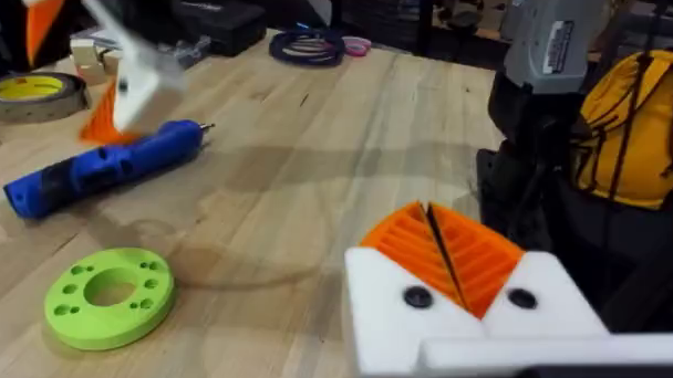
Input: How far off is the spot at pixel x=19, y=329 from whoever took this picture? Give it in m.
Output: 0.291 m.
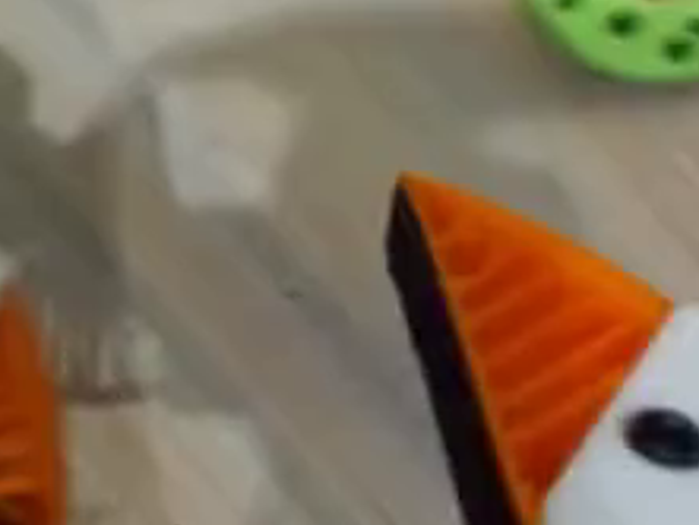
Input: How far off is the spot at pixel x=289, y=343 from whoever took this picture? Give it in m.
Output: 0.418 m.
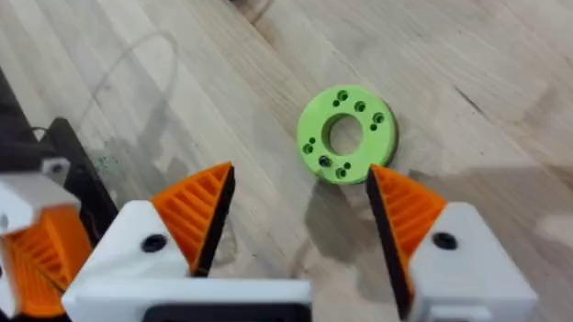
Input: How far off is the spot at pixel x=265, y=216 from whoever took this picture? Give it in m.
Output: 0.346 m.
